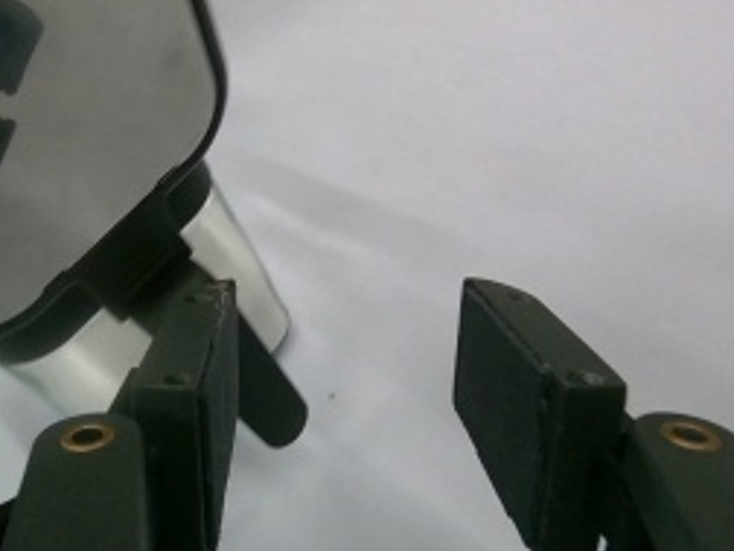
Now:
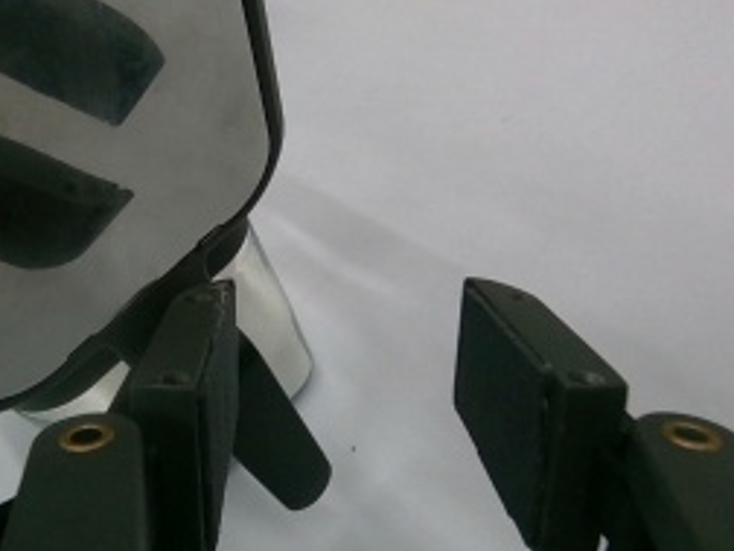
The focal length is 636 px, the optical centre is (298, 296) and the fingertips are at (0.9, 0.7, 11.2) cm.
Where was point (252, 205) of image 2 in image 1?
[204, 149]
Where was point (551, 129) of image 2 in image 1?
[508, 91]
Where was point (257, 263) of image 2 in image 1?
[224, 220]
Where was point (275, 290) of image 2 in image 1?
[245, 249]
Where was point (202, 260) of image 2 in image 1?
[164, 208]
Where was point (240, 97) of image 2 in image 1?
[180, 38]
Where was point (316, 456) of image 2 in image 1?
[297, 405]
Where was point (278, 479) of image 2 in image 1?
[261, 426]
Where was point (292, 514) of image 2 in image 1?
[274, 452]
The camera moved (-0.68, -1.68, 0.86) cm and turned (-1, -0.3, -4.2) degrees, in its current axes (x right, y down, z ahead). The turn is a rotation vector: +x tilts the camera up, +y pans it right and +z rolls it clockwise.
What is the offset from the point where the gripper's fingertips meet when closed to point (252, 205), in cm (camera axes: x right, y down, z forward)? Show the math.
Match in image 1: (204, 149)
Lens distortion: small
With the camera's turn undone = (204, 149) rotated by (1, 0.3, 4.2) degrees = (218, 131)
Parallax in y = 131 - 205 = -74 px
Pixels from centre = 131 - 296 = -165 px
Depth = (focal length * move down - pixels from centre * move ahead) / parallax = (636 * (-1.68) - (-165) * 0.86) / (-74) = (-1068.48 - (-141.9)) / (-74) = -926.58 / (-74) = 12.5 cm
Right of the camera = (x - centre x) * depth / focal length = (252 - 298) * 12.5 / 636 = -0.9 cm
Down from the camera = (y - centre y) * depth / focal length = (205 - 296) * 12.5 / 636 = -1.8 cm
From the fingertips = (right, down, depth) - fingertips = (-0.9, -1.8, 12.5) - (0.9, 0.7, 11.2) = (-1.8, -2.5, 1.3) cm
Between the fingers? no
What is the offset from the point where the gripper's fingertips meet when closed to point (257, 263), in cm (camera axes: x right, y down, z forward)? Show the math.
Match in image 1: (224, 220)
Lens distortion: small
With the camera's turn undone = (224, 220) rotated by (1, 0.3, 4.2) degrees = (233, 204)
Parallax in y = 204 - 263 = -59 px
Pixels from centre = 204 - 296 = -92 px
Depth = (focal length * move down - pixels from centre * move ahead) / parallax = (636 * (-1.68) - (-92) * 0.86) / (-59) = (-1068.48 - (-79.12)) / (-59) = -989.36 / (-59) = 16.8 cm
Right of the camera = (x - centre x) * depth / focal length = (257 - 298) * 16.8 / 636 = -1.1 cm
Down from the camera = (y - centre y) * depth / focal length = (263 - 296) * 16.8 / 636 = -0.9 cm
From the fingertips = (right, down, depth) - fingertips = (-1.1, -0.9, 16.8) - (0.9, 0.7, 11.2) = (-2.0, -1.6, 5.6) cm
Between the fingers? no
